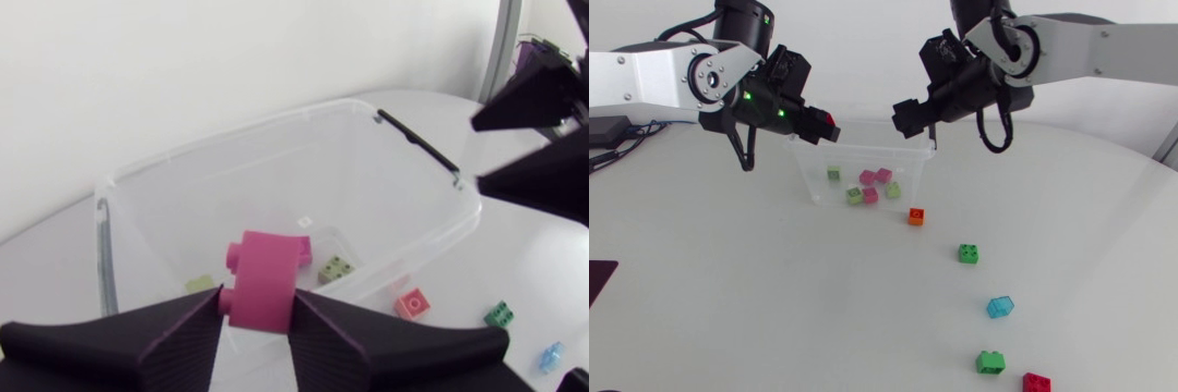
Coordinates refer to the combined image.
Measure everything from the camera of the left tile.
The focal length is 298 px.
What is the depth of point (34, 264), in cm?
40.3
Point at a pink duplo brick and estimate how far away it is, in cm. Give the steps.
Position in the image: (266, 275)
Endpoints: (258, 331), (273, 233)
Size in pixels = sqrt((273 - 258)^2 + (331 - 233)^2) = 99 px
Physical size ≈ 3.4 cm
Distance = focal length * physical size / size in pixels = 298 * 3.4 / 99 = 10.2 cm
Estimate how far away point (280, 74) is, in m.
0.560
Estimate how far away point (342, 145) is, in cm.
32.0
